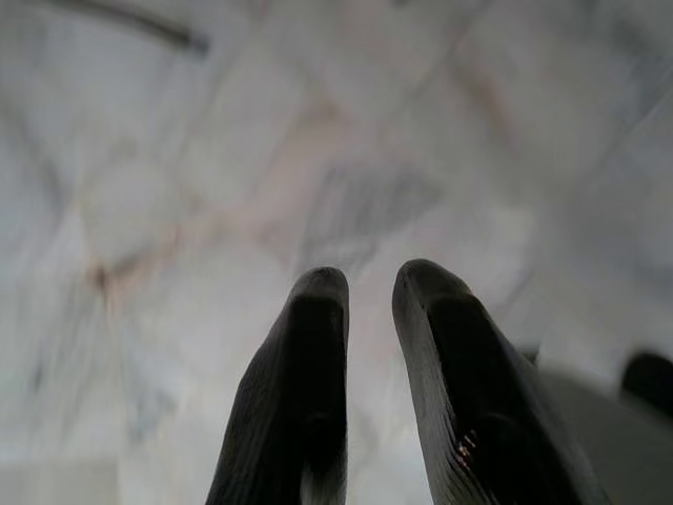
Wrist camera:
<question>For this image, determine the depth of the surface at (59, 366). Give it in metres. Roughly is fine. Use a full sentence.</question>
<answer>The surface at (59, 366) has a depth from the camera of 0.79 m.</answer>
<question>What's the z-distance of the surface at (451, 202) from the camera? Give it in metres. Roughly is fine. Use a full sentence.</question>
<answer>Along the camera's viewing axis, the surface at (451, 202) is 0.65 m out.</answer>
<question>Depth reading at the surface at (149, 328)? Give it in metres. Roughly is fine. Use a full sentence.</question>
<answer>The distance from the camera to the surface at (149, 328) is 0.76 m.</answer>
